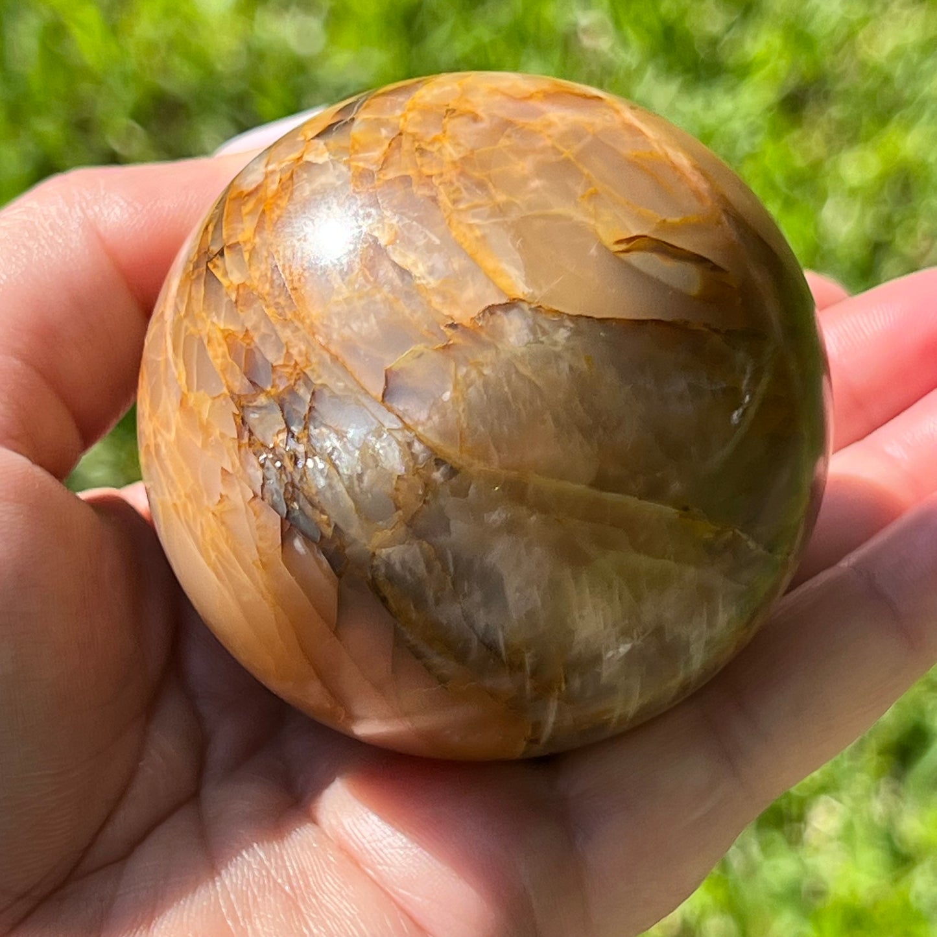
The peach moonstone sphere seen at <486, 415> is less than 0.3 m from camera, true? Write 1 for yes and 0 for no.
1
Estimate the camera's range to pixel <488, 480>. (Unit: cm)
15.4 cm
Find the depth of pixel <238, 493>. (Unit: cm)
16.0 cm
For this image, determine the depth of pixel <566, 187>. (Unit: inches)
6.2 in
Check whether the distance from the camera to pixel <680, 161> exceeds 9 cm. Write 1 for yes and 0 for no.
1
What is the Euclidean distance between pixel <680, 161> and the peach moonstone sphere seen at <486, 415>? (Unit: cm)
3.2 cm
